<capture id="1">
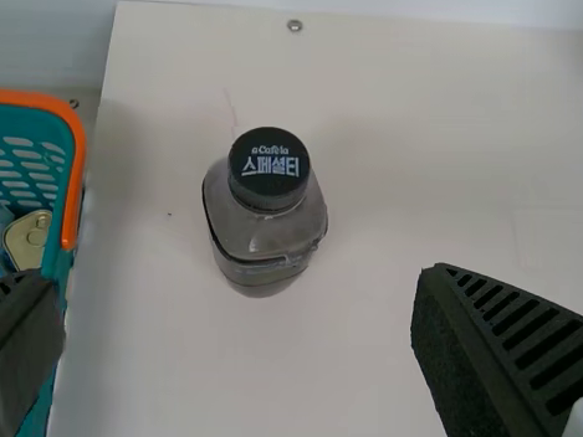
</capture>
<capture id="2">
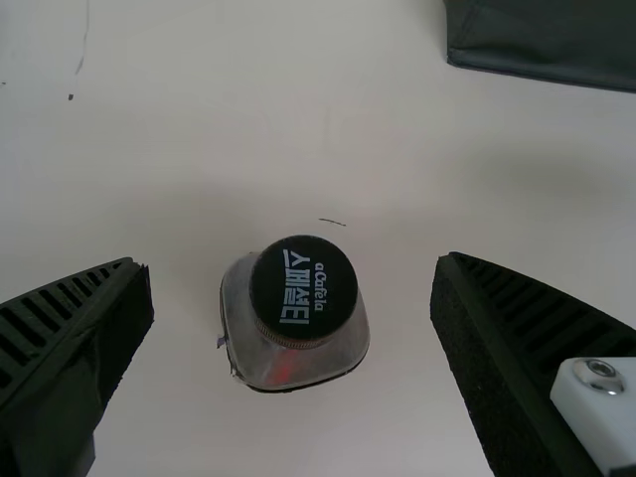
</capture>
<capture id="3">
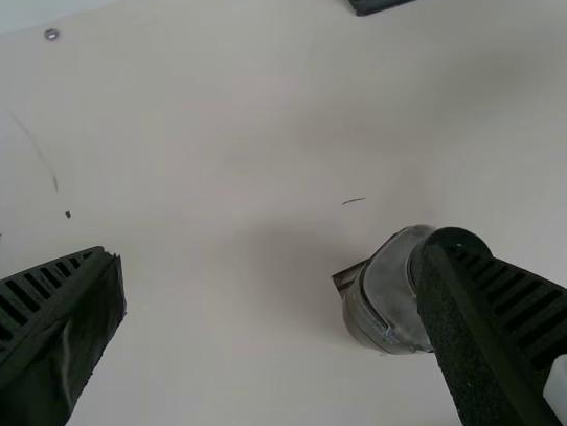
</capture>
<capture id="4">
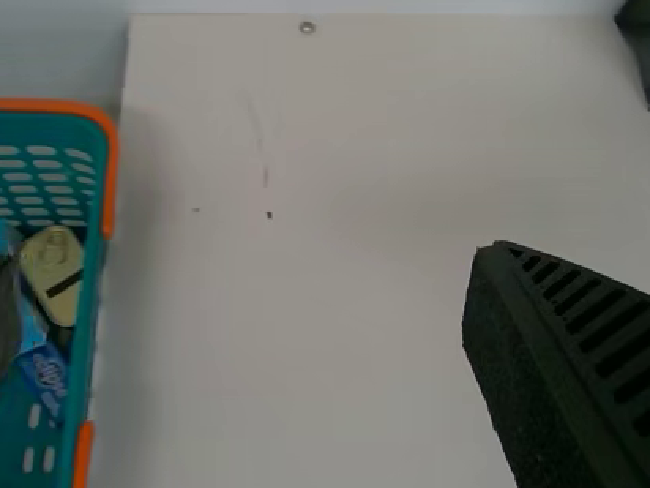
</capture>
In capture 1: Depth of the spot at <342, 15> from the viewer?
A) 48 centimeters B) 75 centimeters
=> A)
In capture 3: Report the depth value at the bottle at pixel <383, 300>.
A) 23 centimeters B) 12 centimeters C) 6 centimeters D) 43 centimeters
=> A)
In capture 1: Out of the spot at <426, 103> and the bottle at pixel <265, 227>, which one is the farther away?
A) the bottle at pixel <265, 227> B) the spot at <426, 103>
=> B)
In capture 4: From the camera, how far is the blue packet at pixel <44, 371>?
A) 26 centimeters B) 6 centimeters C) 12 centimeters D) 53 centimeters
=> D)
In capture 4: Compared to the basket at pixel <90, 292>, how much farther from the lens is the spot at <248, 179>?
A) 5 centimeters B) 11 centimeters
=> B)
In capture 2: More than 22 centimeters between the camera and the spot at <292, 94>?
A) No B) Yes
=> B)
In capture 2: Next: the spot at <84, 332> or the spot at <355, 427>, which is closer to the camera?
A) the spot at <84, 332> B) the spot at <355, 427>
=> A)
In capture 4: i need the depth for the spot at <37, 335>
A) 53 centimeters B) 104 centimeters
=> A)
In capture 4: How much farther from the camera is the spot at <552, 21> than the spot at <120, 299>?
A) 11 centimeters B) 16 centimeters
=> B)
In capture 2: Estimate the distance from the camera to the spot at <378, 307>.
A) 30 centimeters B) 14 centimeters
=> A)
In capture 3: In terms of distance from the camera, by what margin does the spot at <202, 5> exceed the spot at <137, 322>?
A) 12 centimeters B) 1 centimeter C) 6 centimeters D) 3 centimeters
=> A)
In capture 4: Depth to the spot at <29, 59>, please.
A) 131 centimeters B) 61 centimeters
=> B)
